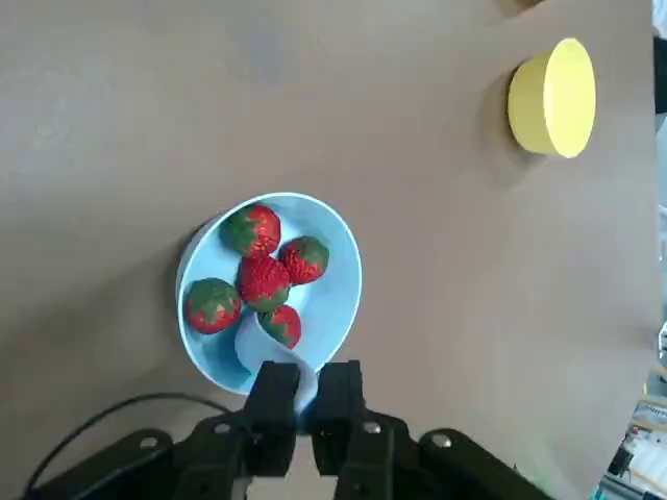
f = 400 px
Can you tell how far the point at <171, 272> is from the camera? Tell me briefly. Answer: I'd estimate 9.5 inches.
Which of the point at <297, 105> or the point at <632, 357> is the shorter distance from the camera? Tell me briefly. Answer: The point at <297, 105>, I think.
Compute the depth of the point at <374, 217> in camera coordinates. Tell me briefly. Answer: Roughly 13.1 inches from the viewpoint.
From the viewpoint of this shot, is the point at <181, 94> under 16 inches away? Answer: yep
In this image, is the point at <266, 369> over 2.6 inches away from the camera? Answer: yep
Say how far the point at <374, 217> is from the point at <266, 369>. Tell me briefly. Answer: Just about 8.5 inches.
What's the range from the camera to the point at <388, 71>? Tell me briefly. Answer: Its depth is about 12.8 inches.
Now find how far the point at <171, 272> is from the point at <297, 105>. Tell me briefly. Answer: Close to 5.5 inches.
